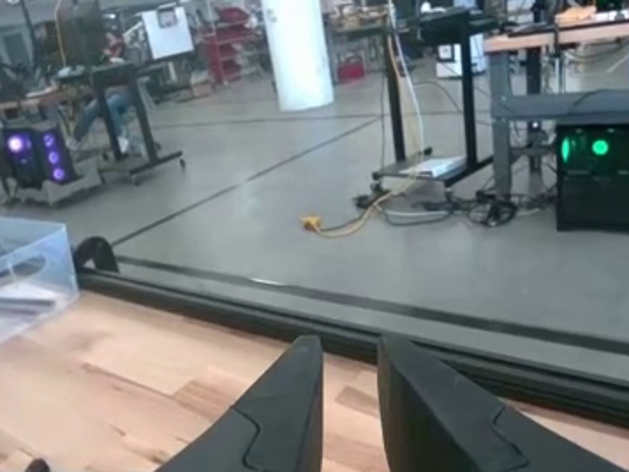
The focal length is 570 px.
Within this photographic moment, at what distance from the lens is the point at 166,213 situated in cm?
351.1

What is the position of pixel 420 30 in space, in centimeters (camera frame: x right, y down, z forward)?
(52.2, -102.0, 289.2)

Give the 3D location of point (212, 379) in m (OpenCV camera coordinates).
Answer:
(-0.080, 0.113, 0.441)

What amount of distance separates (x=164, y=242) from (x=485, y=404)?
3175mm

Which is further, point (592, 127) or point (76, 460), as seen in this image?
point (592, 127)

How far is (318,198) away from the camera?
3.49 metres

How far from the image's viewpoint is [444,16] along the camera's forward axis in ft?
9.23

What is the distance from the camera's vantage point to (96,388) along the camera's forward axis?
45.2cm

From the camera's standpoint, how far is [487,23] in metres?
2.81

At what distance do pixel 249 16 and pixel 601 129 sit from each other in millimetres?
3520

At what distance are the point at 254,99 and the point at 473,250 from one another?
130.36 inches

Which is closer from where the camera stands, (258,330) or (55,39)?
(258,330)

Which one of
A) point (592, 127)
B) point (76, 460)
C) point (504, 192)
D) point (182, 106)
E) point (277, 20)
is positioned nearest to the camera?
point (76, 460)

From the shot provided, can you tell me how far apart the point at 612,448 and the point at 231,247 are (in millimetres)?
2698

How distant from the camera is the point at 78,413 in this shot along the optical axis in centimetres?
42.4

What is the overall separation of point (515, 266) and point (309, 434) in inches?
96.52

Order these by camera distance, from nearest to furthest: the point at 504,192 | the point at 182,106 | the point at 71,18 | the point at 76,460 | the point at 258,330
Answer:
the point at 76,460 < the point at 258,330 < the point at 504,192 < the point at 71,18 < the point at 182,106

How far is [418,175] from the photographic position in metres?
3.21

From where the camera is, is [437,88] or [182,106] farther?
[182,106]

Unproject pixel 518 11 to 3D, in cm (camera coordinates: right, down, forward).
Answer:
(98.0, -108.0, 280.9)

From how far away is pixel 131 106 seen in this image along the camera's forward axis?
175.85 inches

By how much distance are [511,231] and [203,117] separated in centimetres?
325.9

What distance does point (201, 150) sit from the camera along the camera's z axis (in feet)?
15.63
